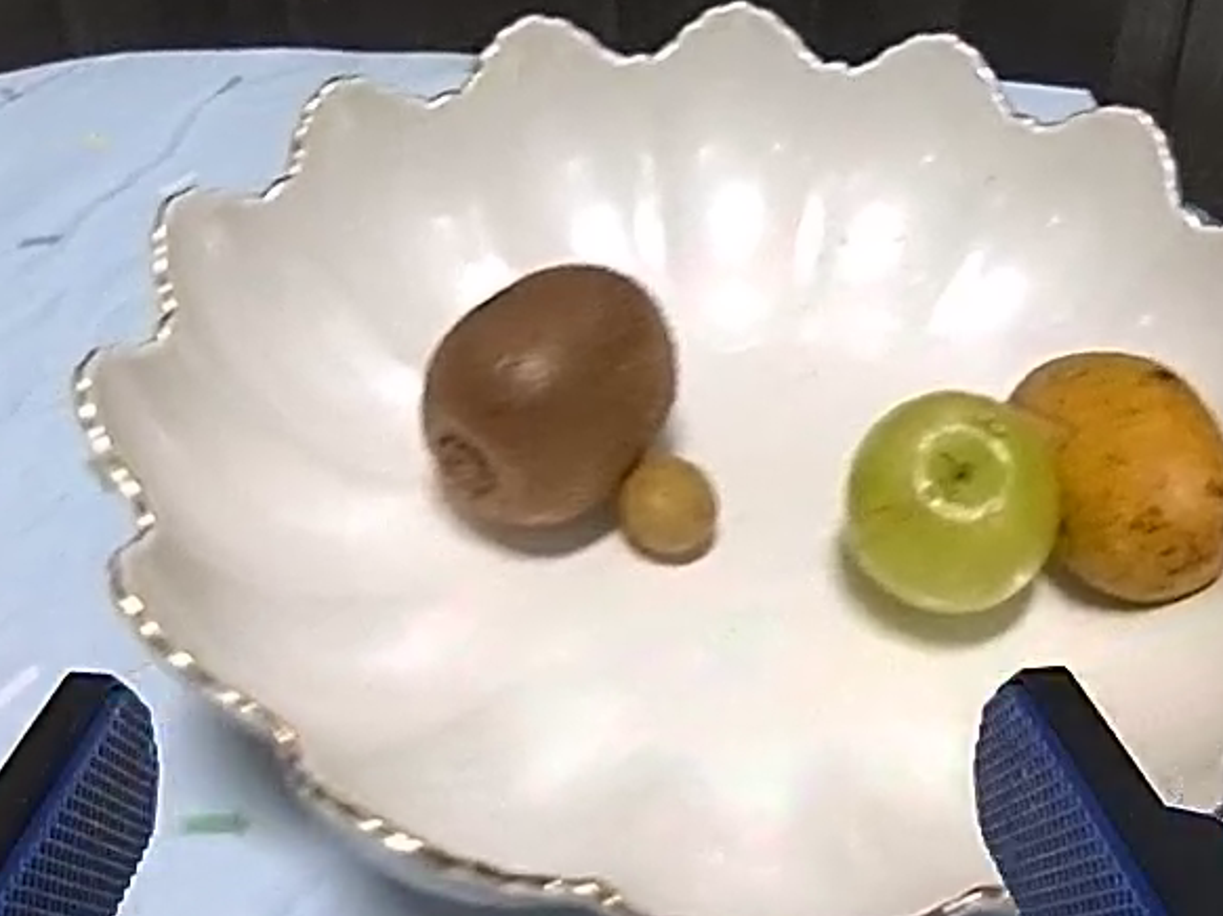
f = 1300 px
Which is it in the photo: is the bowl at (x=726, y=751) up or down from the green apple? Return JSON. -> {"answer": "down"}
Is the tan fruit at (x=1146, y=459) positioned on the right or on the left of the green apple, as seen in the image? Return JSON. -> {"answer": "right"}
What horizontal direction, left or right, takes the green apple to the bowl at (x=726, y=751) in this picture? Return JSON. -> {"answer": "left"}
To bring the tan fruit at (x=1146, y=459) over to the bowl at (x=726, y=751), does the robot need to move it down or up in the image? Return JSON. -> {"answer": "down"}
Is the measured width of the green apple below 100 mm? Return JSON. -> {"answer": true}
